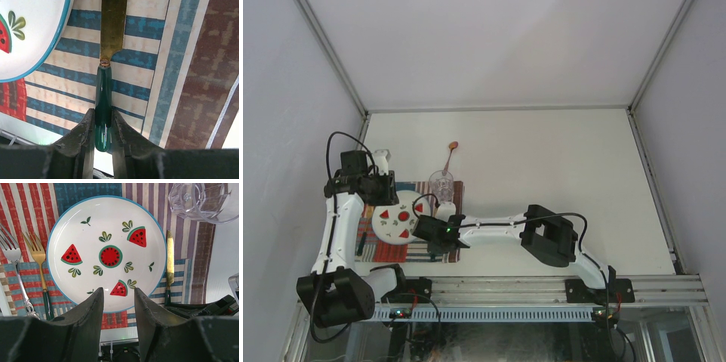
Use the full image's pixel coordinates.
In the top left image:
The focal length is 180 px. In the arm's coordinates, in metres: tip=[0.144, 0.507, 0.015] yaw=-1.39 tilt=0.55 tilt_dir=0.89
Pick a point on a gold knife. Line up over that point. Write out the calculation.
Gold knife: pixel (113, 19)
Going straight down, the gripper lands at: (104, 112)
Offset right in the picture ≈ 0.006 m
Offset up in the picture ≈ 0.073 m
Picture right, in the arm's axes = (cos(yaw), sin(yaw)) = (cos(-1.39), sin(-1.39)) = (0.180, -0.984)
Picture up, in the arm's axes = (-sin(yaw), cos(yaw)) = (0.984, 0.180)
Move = offset right × picture right + offset up × picture up = 0.006 × (0.180, -0.984) + 0.073 × (0.984, 0.180) = (0.073, 0.007) m
Goal = tip + move = (0.144, 0.507) + (0.073, 0.007) = (0.217, 0.514) m
Distance to move = √(0.073² + 0.007²) = 0.073 m
Lined up before moving (within 0.02 m)? 0.073 ≥ 0.02, so no
